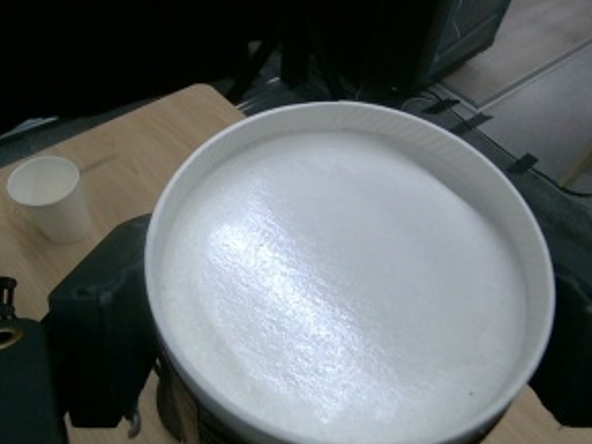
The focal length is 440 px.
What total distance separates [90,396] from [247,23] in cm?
170.4

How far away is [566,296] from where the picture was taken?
74 millimetres

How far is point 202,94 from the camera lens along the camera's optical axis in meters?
0.730

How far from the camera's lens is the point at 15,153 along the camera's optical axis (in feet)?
4.639

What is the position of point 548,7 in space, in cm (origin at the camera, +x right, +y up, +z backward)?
(132.7, 113.2, -231.9)

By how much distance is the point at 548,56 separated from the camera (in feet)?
6.666

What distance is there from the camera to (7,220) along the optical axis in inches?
21.79

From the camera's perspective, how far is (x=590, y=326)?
0.069m

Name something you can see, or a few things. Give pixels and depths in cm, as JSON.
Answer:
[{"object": "cup", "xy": [346, 278], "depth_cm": 8.1}]

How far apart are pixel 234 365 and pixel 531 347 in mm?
48

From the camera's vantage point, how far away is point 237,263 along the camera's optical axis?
8.1 cm

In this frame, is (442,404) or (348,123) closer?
(442,404)

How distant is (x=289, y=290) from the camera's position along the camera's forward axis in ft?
0.259

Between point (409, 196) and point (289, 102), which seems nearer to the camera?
point (409, 196)

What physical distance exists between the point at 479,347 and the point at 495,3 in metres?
2.005

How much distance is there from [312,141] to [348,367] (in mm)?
48

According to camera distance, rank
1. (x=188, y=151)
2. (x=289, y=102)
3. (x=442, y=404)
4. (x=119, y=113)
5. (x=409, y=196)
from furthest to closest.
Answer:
(x=289, y=102) > (x=119, y=113) > (x=188, y=151) > (x=409, y=196) > (x=442, y=404)

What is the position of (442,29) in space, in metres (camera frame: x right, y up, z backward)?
(0.507, 0.668, -1.527)
